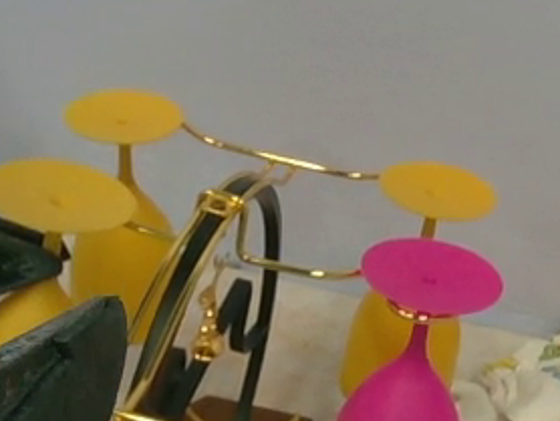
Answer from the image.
### What's the camera's distance to the spot at column 512, row 200? Report lengths in cm. Leave out the unit.
72.1

### the depth at the spot at column 397, row 224? Report lengths in cm. Leave out the unit.
77.4

### I need the actual distance from the spot at column 532, row 93 to the spot at column 266, row 63, not the on-screen one. Report lengths in cm. Leave out the unit.
24.1

### Estimate the distance between the camera and the spot at column 532, row 93. Report lengths in cm. Leave out the unit.
66.2

